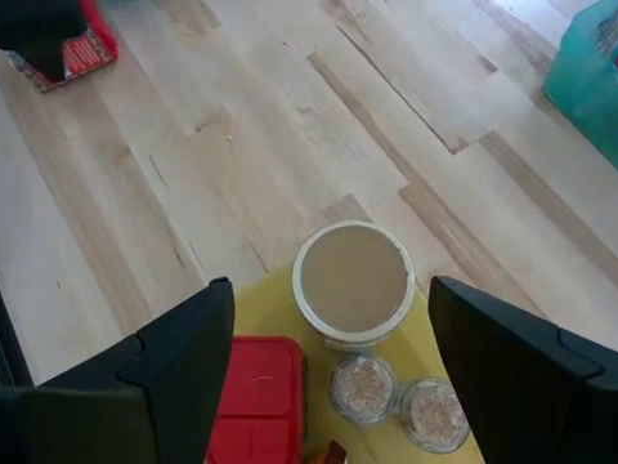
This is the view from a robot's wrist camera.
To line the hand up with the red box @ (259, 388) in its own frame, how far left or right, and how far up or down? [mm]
Aligning the claw with the red box @ (259, 388) in the gripper frame takes 32 mm to the left and 93 mm down.
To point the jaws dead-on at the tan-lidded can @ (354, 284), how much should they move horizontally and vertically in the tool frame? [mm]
You'd move 15 mm to the right and 38 mm down.
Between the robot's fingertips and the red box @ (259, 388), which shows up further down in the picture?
The red box @ (259, 388) is further down in the picture.
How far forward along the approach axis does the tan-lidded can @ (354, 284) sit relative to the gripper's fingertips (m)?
Roughly 0.081 m.
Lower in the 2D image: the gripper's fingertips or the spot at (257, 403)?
The spot at (257, 403) is lower in the 2D image.
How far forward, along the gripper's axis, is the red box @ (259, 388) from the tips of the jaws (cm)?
Approx. 7.4 cm.
